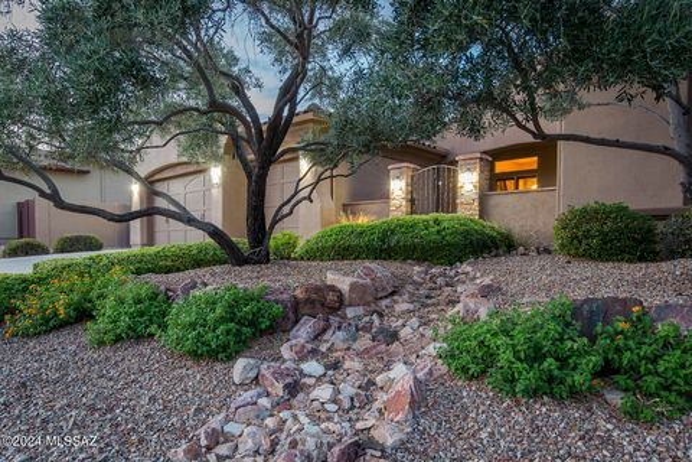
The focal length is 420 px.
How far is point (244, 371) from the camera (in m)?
3.484
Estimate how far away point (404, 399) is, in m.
2.822
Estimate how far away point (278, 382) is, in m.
3.306
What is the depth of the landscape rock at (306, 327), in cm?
414.6
